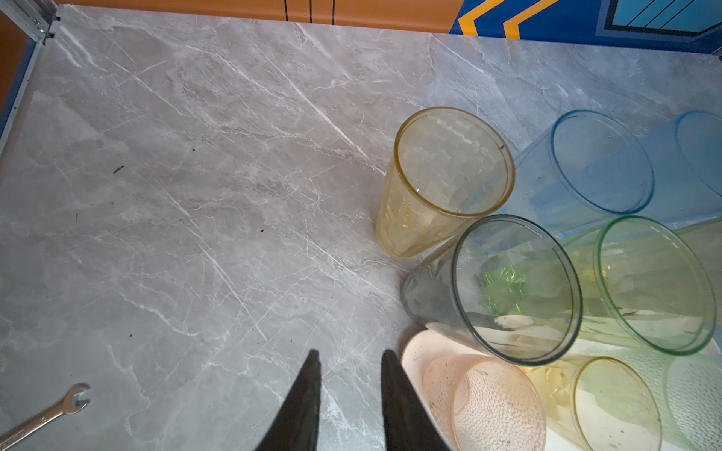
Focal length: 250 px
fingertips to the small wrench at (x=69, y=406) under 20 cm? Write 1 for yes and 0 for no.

0

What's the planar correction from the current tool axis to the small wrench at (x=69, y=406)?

24.2 cm to the left, then 14.4 cm down

